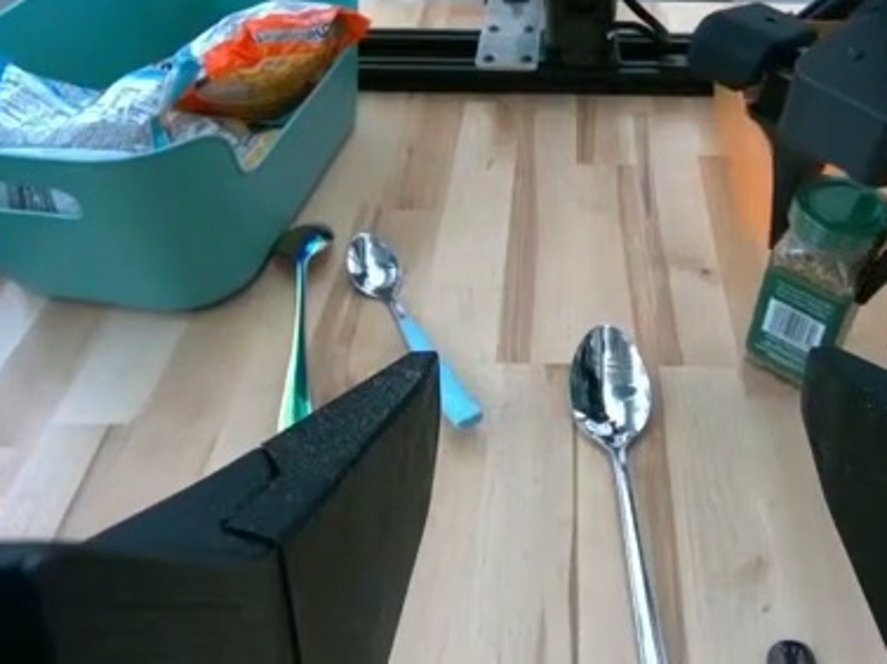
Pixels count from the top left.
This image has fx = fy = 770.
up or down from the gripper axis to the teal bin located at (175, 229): down
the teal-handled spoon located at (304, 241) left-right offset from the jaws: left 16.3 centimetres
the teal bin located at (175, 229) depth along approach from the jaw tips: 26.5 centimetres
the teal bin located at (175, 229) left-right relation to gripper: left
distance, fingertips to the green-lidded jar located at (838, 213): 25.9 centimetres
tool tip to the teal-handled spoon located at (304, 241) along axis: 33.7 centimetres
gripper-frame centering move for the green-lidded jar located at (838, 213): right 11.5 centimetres; down 4.6 centimetres
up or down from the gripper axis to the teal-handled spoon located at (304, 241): down
